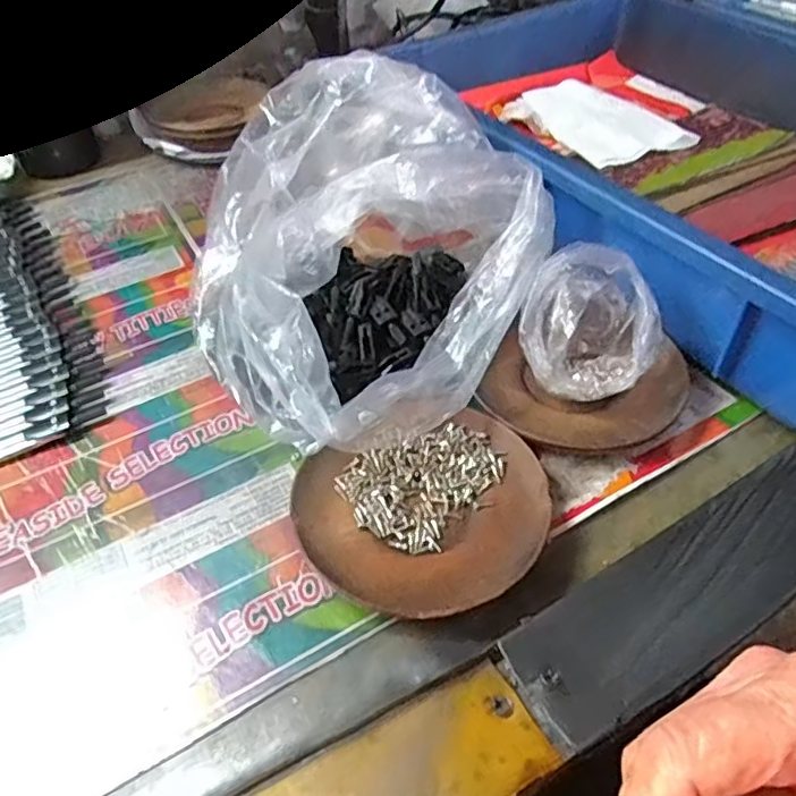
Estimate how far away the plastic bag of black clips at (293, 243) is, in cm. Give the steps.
Edge pixels: (453, 91), (267, 434)
Real size: about 22.5 cm
Apparent size = sqrt((453 - 267)^2 + (434 - 91)^2) = 390 px
Focal length: about 650 px
Distance from the camera = focal length * real size / apparent size = 650 * 22.5 / 390 = 37.5 cm
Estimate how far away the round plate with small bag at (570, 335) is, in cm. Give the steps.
Edge pixels: (628, 256), (530, 441)
Real size: about 10.9 cm
Apparent size = sqrt((628 - 530)^2 + (441 - 256)^2) = 209 px
Distance from the camera = focal length * real size / apparent size = 650 * 10.9 / 209 = 33.9 cm
